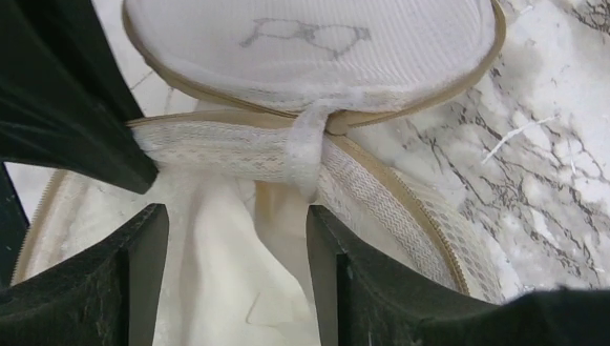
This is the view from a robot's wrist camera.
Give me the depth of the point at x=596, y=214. As far as I can tell, the point at x=596, y=214 is 9.5 inches from the camera.
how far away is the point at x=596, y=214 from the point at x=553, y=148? Measured point to point, the point at x=553, y=148 and the point at x=596, y=214 are 1.5 inches apart.
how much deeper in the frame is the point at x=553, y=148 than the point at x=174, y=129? The camera's distance to the point at x=553, y=148 is greater than its distance to the point at x=174, y=129 by 3.9 inches.
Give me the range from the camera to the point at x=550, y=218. Along the camera's viewing axis, the point at x=550, y=218 is 9.6 inches out.
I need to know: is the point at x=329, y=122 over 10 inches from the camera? No
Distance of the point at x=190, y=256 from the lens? The distance between the lens and the point at x=190, y=256 is 7.8 inches.
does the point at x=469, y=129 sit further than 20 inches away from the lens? No
